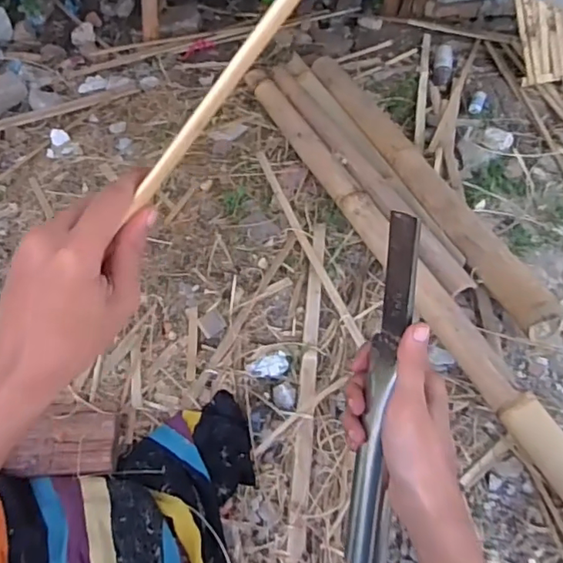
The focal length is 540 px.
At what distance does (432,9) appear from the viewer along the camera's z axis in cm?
197.4

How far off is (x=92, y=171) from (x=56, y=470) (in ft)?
2.702

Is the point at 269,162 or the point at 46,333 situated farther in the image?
the point at 269,162

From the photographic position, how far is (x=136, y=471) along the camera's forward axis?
3.136ft

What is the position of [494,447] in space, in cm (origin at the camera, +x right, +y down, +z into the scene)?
(35.9, 27.6, 102.8)

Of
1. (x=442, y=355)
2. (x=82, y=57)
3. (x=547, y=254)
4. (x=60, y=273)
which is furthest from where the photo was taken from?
(x=82, y=57)

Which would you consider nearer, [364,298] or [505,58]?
[364,298]

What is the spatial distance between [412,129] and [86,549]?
1.305 metres

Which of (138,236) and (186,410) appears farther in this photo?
(186,410)

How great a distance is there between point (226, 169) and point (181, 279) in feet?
1.230

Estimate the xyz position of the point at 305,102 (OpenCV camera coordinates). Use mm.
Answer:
(63, -539, 1560)

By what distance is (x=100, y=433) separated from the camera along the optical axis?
0.946 metres

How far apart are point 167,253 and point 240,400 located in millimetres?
398

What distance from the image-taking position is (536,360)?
1149mm

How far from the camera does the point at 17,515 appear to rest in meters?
0.862

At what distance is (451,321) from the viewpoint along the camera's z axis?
1100 mm

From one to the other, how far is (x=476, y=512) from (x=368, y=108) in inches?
39.73

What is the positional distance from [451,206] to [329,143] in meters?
0.355

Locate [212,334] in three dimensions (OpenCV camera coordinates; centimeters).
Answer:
(-15.2, 10.2, 114.6)

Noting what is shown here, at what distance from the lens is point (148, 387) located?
41.88 inches

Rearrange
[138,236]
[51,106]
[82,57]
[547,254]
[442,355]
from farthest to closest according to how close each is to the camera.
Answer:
1. [82,57]
2. [51,106]
3. [547,254]
4. [442,355]
5. [138,236]

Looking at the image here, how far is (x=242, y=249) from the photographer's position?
127.3cm

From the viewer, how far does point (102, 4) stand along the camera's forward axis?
2.101 m
